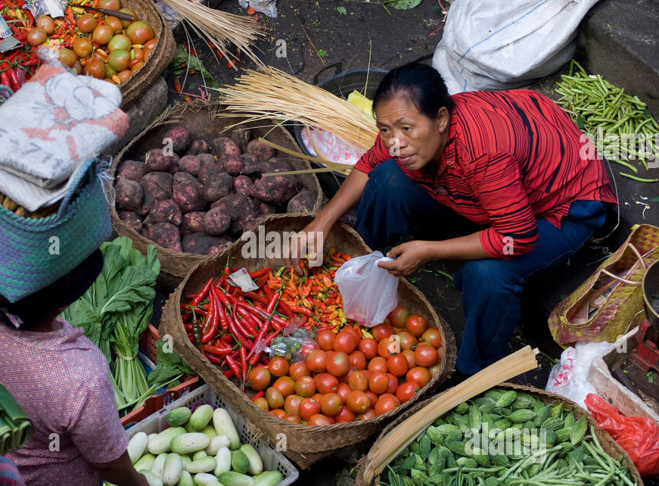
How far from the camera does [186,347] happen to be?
3526 millimetres

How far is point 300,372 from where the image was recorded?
3.61 m

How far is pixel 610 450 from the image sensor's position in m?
3.41

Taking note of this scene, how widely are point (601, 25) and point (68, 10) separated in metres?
2.76

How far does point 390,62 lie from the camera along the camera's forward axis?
524 cm

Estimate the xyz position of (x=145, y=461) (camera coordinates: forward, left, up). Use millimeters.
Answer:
(3384, 715, -850)

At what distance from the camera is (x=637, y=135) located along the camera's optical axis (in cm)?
448

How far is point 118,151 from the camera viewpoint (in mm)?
4427

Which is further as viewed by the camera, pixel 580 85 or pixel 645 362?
pixel 580 85

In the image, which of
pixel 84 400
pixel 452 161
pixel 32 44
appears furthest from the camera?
pixel 32 44

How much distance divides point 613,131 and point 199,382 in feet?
7.85

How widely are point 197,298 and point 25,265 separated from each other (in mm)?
1905

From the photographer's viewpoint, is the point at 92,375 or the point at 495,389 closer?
the point at 92,375

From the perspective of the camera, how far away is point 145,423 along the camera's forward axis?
3454 millimetres

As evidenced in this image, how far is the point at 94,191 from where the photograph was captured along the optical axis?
195cm

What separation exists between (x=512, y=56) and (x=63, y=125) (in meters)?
3.12

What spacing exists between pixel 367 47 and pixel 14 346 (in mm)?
3705

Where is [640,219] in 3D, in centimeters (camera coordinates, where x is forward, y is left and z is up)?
(417, -143, 10)

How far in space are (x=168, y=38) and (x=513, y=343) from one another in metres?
2.33

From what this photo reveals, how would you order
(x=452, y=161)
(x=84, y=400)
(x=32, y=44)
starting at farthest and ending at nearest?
(x=32, y=44)
(x=452, y=161)
(x=84, y=400)

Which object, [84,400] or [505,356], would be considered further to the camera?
[505,356]

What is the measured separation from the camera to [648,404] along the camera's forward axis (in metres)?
3.72

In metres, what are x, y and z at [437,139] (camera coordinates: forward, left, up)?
(3.31, -0.40, 0.38)
